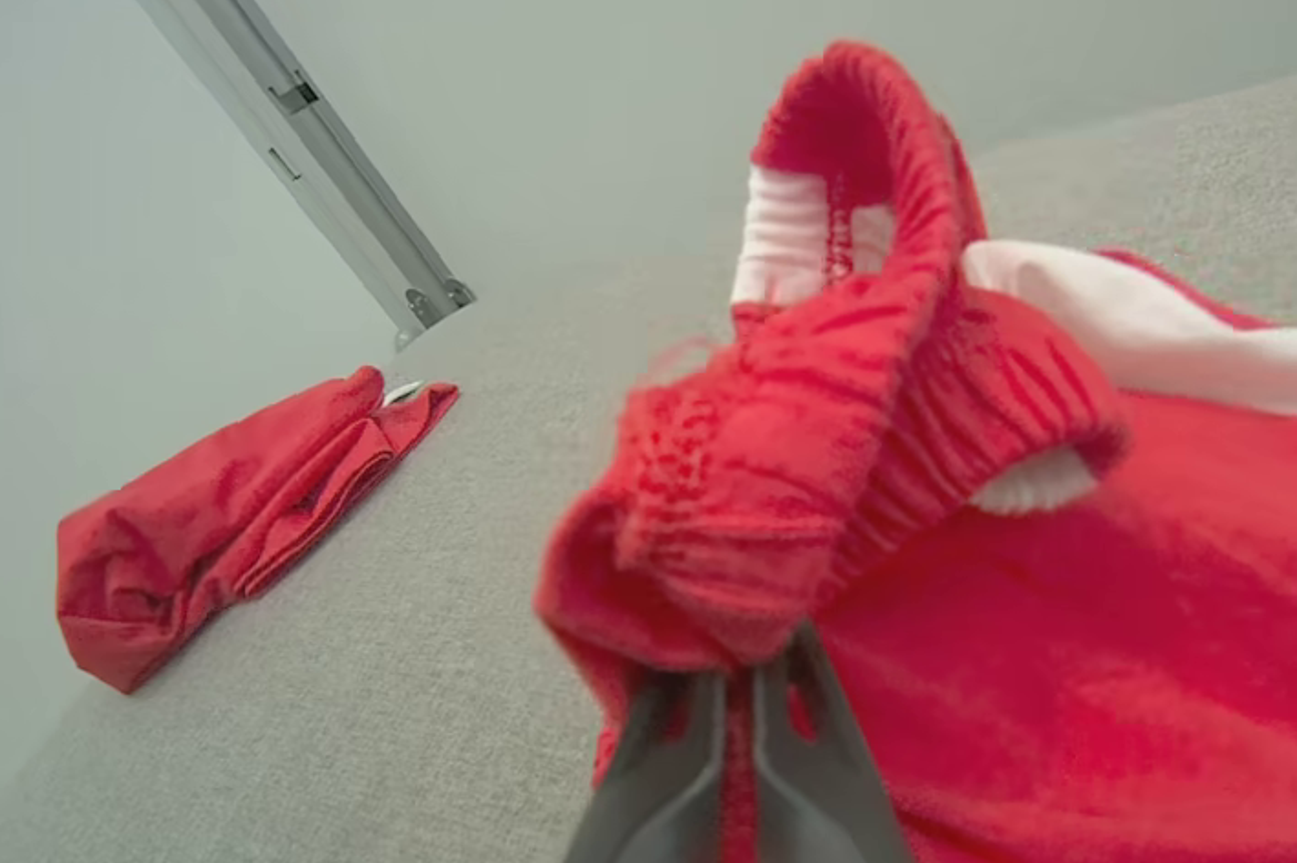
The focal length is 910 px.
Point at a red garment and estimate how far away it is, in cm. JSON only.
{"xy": [205, 529], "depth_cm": 40.3}
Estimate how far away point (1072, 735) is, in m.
0.136
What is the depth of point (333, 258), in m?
0.971
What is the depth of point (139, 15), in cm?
81.1
